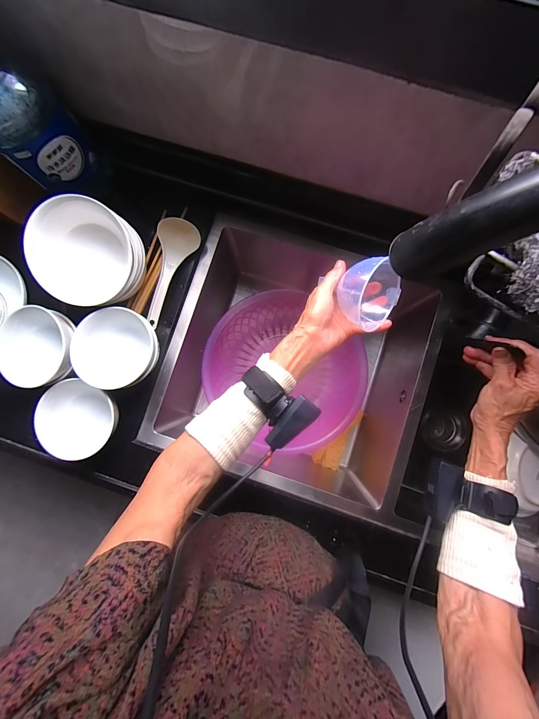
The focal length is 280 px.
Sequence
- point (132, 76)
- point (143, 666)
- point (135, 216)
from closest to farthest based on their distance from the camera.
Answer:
1. point (143, 666)
2. point (132, 76)
3. point (135, 216)

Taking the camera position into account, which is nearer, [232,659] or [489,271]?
[232,659]

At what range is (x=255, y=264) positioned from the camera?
29.16 inches

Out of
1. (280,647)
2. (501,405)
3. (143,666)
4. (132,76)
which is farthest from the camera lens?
(132,76)

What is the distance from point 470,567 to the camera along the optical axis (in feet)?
1.050

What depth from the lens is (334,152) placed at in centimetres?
38.6

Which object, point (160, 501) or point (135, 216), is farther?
point (135, 216)

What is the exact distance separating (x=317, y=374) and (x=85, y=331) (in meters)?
0.494

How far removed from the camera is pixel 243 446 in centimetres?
33.0

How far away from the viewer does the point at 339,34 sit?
0.566 metres

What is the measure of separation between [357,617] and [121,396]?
1.544ft

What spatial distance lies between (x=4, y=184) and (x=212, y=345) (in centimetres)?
46.1

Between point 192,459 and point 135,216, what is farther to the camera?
point 135,216

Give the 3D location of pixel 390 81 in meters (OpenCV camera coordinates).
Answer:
(0.122, -0.279, 0.285)

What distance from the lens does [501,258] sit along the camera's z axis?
0.252m

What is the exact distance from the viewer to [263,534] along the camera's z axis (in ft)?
1.270

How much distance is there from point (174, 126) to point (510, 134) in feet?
1.466

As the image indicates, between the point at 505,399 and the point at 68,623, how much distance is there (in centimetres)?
45.0

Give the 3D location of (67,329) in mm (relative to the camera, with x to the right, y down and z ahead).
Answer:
(-320, -47, 449)

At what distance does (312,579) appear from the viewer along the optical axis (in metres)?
0.362

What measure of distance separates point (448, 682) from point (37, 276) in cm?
69.8

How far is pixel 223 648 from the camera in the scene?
0.685ft

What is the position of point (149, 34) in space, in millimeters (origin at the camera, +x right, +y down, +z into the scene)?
(-134, -364, 317)
